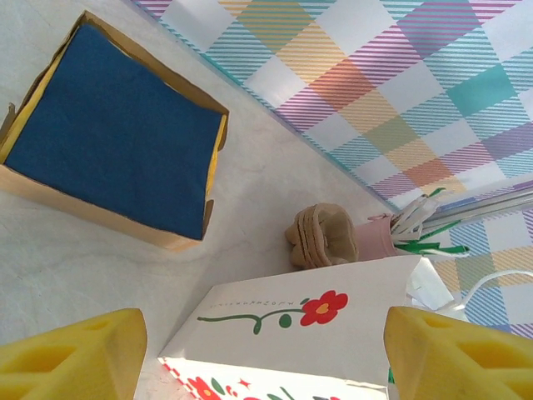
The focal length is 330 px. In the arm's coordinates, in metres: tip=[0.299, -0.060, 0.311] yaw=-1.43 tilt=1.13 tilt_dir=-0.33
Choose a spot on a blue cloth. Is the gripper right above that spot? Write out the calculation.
Blue cloth: at (112, 137)
Where the gripper would land: (29, 358)
Error right in the image ≈ 0.009 m
Error up in the image ≈ 0.218 m
Image right, in the arm's axes = (cos(yaw), sin(yaw)) = (cos(-1.43), sin(-1.43)) = (0.140, -0.990)
Image up, in the arm's axes = (-sin(yaw), cos(yaw)) = (0.990, 0.140)
Move = error right × image right + error up × image up = 0.009 × (0.140, -0.990) + 0.218 × (0.990, 0.140) = (0.217, 0.022) m
Target = tip + move = (0.299, -0.060) + (0.217, 0.022) = (0.516, -0.038) m
Distance to move = √(0.217² + 0.022²) = 0.218 m
Lined up (within 0.02 m)? 0.218 ≥ 0.02, so no
